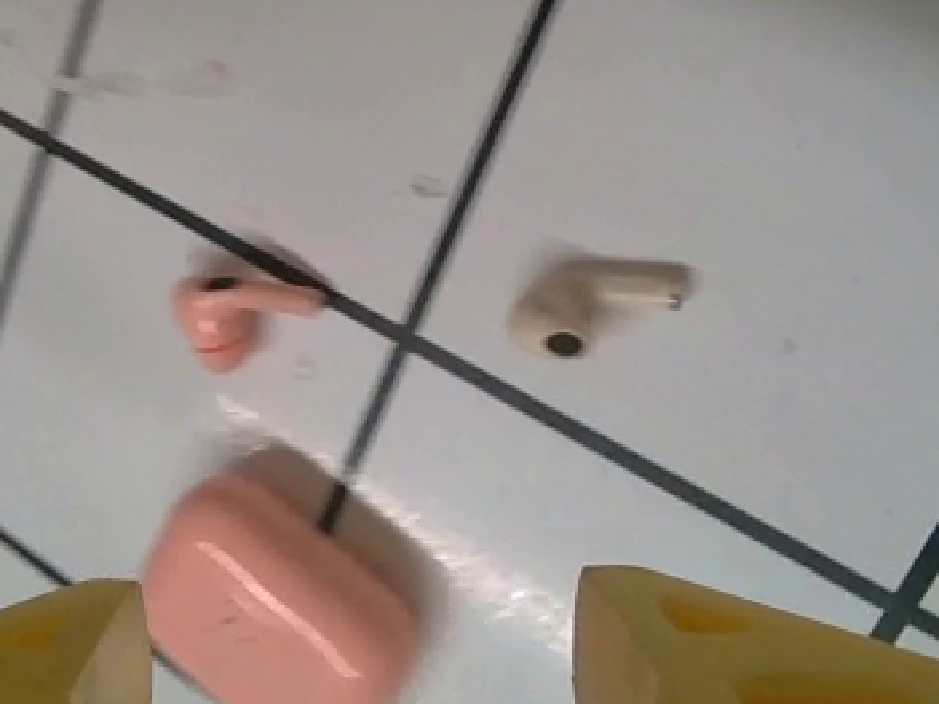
To centre the pink earbud located at (239, 309) in the photo, should the camera be panned right or left?
left

If this photo were rotated 90 degrees clockwise, would the pink earbud located at (239, 309) end up above or below the cream earbud located at (600, 303)?
above

